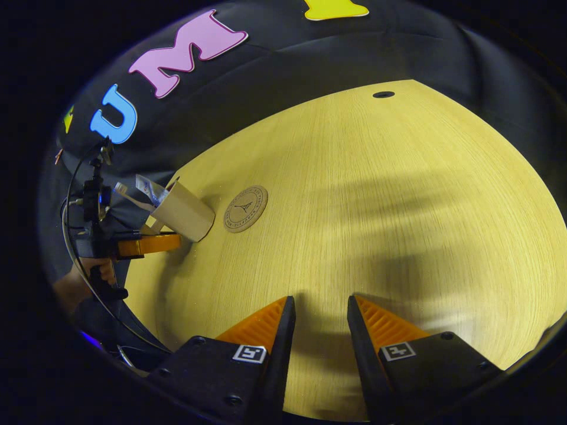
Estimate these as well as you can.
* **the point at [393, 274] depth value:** 0.128m
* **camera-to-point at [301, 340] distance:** 0.133m
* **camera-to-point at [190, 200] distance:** 0.288m
